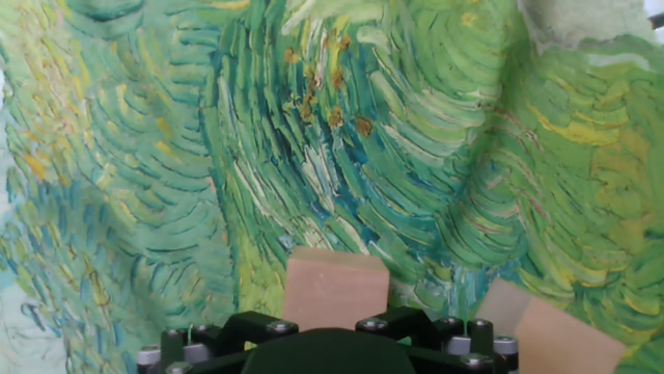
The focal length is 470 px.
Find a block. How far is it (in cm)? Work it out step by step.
Pixel: (337, 281)
Edge pixels: (285, 287), (387, 295)
Apparent span = √((387 − 285)² + (295 − 287)²) = 102 px
Physical span ≈ 5.7 cm
Depth = focal length × physical span ÷ apparent span = 470 × 5.7 ÷ 102 = 26.3 cm
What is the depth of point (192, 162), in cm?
31.6
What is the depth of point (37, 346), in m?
0.313
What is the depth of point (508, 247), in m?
0.321
